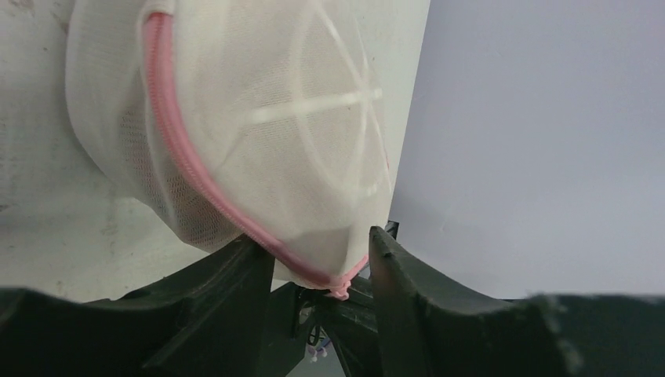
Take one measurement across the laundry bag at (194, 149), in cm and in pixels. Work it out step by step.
Real size ≈ 14.4 cm
Edge pixels: (85, 149), (384, 149)
Size in pixels = 384 − 85 = 299 px
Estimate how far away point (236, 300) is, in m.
0.096
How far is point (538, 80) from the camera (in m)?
0.603
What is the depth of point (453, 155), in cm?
68.4
